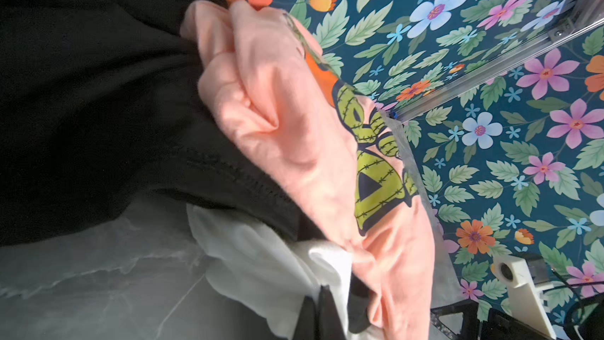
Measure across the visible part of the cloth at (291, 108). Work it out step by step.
Actual size ≈ 29.3 cm
Edges: (210, 2), (431, 291)
Size in the image = √((431 − 210)² + (291 − 2)²) = 364 px
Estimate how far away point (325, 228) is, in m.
0.138
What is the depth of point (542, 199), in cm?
55.7
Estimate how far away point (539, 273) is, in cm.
29.0
